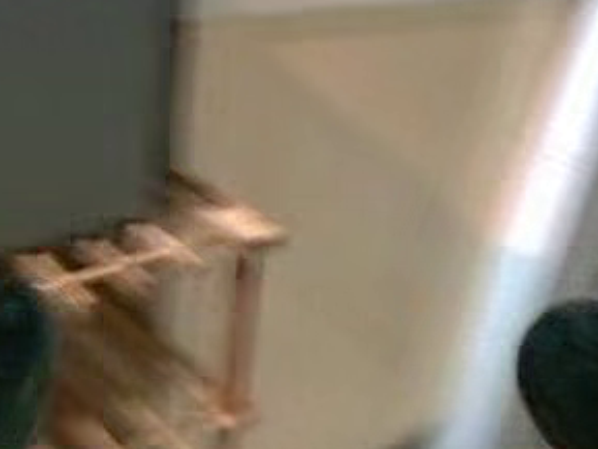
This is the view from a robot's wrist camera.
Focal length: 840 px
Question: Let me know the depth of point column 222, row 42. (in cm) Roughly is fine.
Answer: 61cm

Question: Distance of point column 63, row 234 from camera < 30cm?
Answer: no

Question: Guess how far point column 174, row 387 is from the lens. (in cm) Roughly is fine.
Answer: 67cm

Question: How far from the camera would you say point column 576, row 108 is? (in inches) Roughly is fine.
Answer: 36in

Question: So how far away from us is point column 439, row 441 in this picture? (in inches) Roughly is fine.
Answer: 44in

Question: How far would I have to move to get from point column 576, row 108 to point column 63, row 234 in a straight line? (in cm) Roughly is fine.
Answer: 60cm

